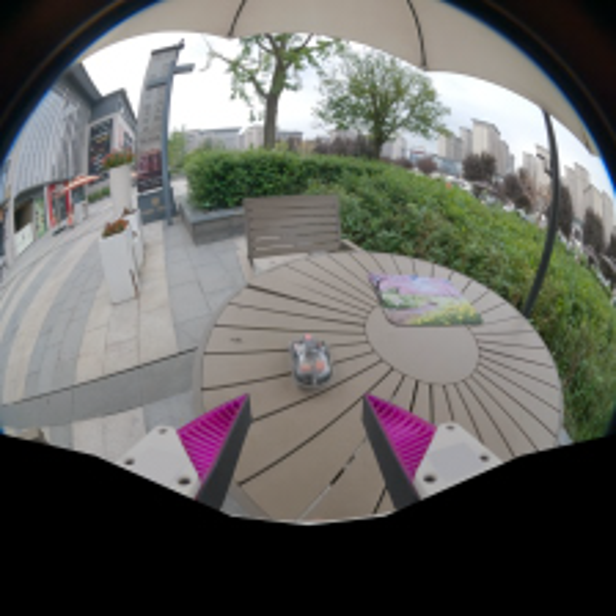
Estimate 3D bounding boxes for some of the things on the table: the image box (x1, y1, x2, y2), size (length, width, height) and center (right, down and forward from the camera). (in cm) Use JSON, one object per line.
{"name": "clear plastic container", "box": [292, 333, 333, 388], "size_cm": [8.0, 5.5, 2.5], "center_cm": [0.4, 8.4, 35.2]}

